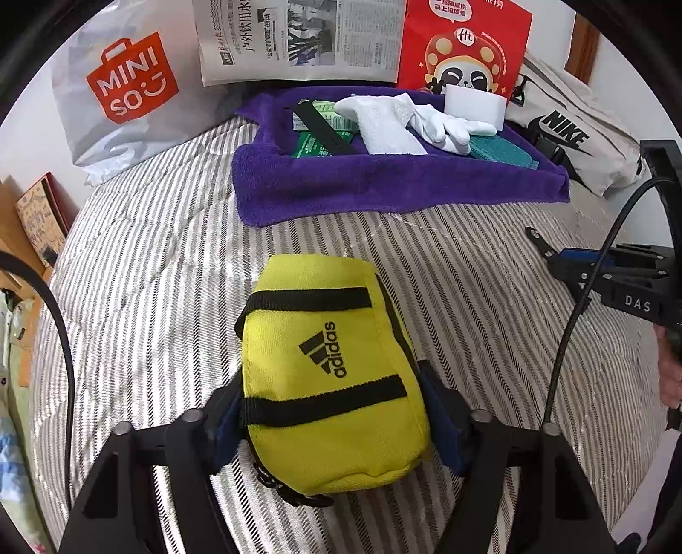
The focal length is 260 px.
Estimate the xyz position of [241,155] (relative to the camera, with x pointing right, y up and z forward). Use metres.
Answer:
(-0.057, 0.085, 0.134)

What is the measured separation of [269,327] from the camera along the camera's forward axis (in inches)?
4.02

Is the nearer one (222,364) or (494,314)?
(222,364)

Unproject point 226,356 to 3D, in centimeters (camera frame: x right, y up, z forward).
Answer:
(-5.6, -3.1, 12.3)

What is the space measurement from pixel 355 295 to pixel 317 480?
0.076 meters

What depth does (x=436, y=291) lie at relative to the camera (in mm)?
148

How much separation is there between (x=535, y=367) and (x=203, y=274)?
21.4 cm

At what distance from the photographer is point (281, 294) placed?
111mm

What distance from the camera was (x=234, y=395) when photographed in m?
0.084

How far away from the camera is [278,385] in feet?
0.289

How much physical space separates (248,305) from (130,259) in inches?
5.15

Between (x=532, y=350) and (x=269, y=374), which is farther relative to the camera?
(x=532, y=350)

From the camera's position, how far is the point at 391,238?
0.549 feet

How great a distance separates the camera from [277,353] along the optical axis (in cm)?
9.6

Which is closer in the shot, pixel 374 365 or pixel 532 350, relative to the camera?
pixel 374 365

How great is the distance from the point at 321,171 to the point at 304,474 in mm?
155

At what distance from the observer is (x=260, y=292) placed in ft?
0.364
